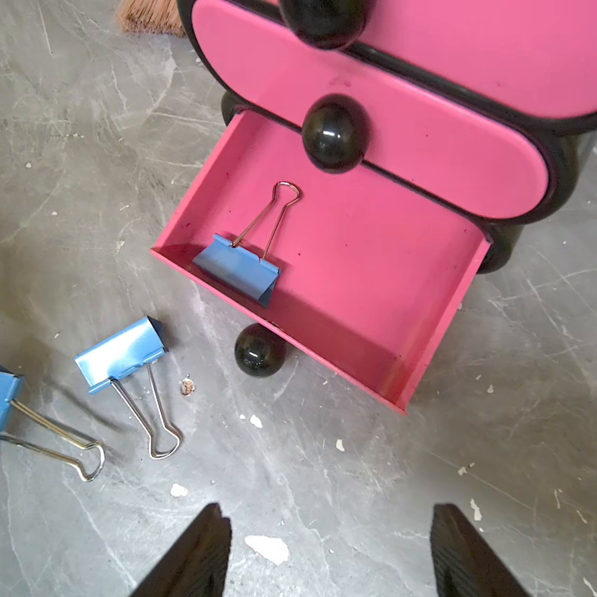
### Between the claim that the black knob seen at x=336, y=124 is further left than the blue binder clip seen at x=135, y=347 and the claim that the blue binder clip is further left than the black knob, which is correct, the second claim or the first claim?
the second claim

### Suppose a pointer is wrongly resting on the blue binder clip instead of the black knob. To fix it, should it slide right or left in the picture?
right

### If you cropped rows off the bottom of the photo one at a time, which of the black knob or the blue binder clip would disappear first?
the blue binder clip

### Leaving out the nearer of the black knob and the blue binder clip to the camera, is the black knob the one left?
no

